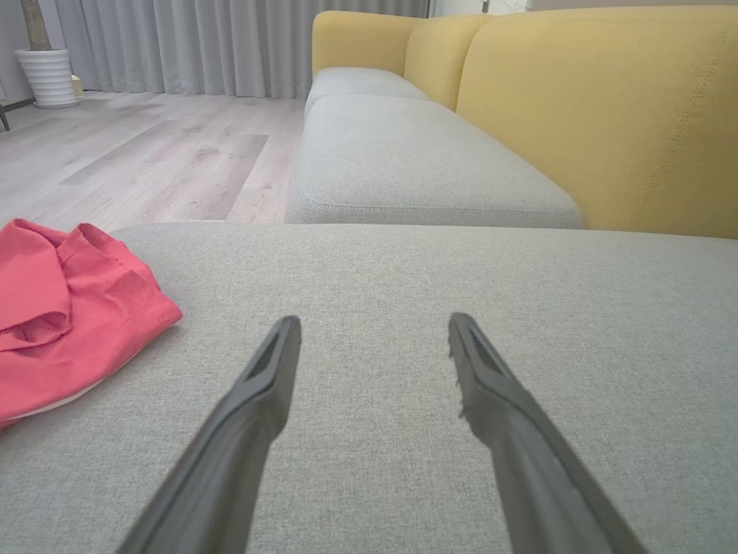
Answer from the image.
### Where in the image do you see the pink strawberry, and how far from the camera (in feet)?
No pink strawberry in view

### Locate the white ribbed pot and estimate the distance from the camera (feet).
(49, 77), 8.4 ft

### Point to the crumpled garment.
(25, 322)

